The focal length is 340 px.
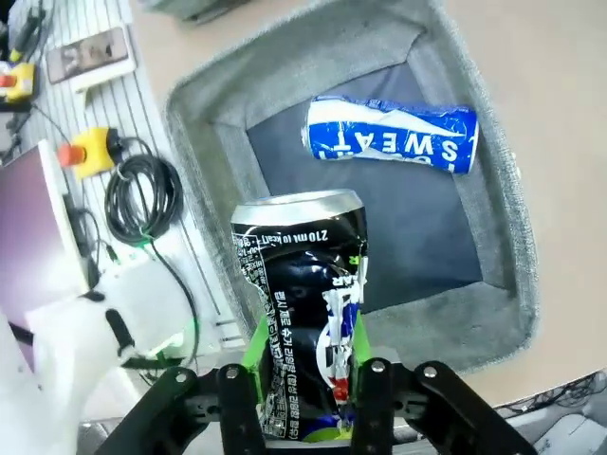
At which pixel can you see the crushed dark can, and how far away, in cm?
(301,313), 11.6 cm

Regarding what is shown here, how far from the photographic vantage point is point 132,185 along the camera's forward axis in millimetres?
518

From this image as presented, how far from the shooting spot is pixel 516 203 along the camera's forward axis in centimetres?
19.0

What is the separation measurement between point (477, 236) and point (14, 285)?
2.756 ft

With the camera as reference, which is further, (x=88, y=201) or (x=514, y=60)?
(x=88, y=201)

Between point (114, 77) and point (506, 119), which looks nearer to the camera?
point (506, 119)

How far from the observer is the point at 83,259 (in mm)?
578

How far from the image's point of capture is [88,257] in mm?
584

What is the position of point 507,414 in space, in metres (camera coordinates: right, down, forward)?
(0.914, 0.809, 1.182)

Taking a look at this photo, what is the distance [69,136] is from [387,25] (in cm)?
63.4

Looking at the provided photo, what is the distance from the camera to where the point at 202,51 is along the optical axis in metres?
0.31

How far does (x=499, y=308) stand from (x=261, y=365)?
23.5 centimetres

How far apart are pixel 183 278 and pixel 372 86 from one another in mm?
419

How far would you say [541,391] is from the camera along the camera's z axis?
0.28m

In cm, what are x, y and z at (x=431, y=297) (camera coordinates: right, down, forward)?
(11.6, 5.7, 29.2)

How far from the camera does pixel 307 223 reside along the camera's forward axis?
11.0 cm

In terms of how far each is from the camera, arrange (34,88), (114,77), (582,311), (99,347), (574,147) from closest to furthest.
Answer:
(574,147) → (582,311) → (99,347) → (114,77) → (34,88)

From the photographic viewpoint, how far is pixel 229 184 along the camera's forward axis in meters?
0.31
